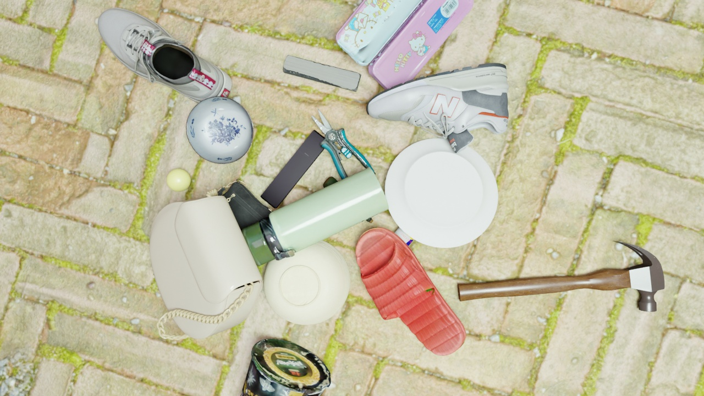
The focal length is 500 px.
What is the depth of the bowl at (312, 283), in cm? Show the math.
Edge pixels: (263, 283), (350, 283)
Actual size ~ 14.4 cm
Size in pixels = 350 - 263 = 87 px
Distance from the camera = focal length * actual size / size in pixels = 500 * 14.4 / 87 = 82.8 cm
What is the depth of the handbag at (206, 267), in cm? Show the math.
Edge pixels: (175, 202), (226, 330)
Actual size ~ 21.5 cm
Size in pixels = sqrt((226 - 175)**2 + (330 - 202)**2) = 138 px
Distance from the camera = focal length * actual size / size in pixels = 500 * 21.5 / 138 = 77.9 cm
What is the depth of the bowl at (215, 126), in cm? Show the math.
Edge pixels: (186, 130), (253, 130)
Actual size ~ 11.6 cm
Size in pixels = 253 - 186 = 67 px
Distance from the camera = focal length * actual size / size in pixels = 500 * 11.6 / 67 = 86.6 cm
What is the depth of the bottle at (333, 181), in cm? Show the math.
Edge pixels: (324, 181), (372, 220)
Actual size ~ 10.6 cm
Size in pixels = sqrt((372 - 324)**2 + (220 - 181)**2) = 62 px
Distance from the camera = focal length * actual size / size in pixels = 500 * 10.6 / 62 = 85.5 cm
